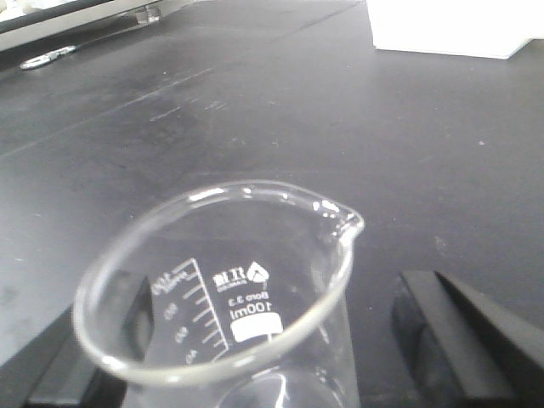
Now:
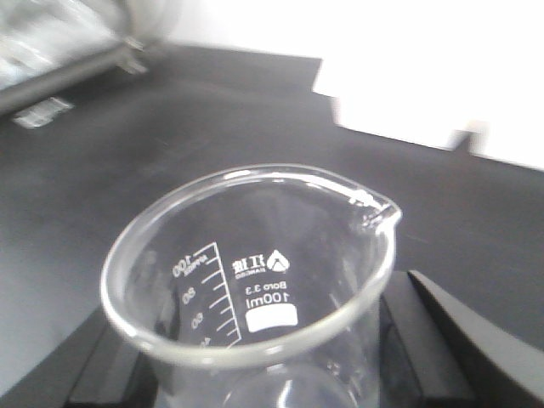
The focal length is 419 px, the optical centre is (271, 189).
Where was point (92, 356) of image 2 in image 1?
on the gripper
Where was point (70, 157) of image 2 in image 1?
[62, 89]
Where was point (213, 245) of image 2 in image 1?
moved
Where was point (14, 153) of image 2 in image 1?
[5, 89]
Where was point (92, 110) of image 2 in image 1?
[94, 51]
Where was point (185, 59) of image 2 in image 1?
[201, 8]
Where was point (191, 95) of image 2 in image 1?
[203, 34]
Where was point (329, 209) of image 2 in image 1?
moved
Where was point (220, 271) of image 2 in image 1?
moved
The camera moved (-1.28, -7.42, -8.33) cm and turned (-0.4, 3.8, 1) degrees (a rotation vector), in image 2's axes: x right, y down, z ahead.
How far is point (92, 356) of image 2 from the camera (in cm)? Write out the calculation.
Same point in image 1: it moves with the camera, so can't triangulate
Depth: about 7.7 cm
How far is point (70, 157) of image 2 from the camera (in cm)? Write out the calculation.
Same point in image 1: (62, 89)
Lens distortion: small
Corrected for the turn = (62, 89) rotated by (0.4, -3.8, -1) degrees = (24, 86)
Disparity in y = 86 - 157 = -71 px
Pixels from centre = 86 - 189 = -103 px
Depth = (focal length * move down - pixels from centre * move ahead) / disparity = (419 * (-7.42) - (-103) * (-8.33)) / (-71) = (-3108.98 - 857.99) / (-71) = -3966.97 / (-71) = 55.9 cm
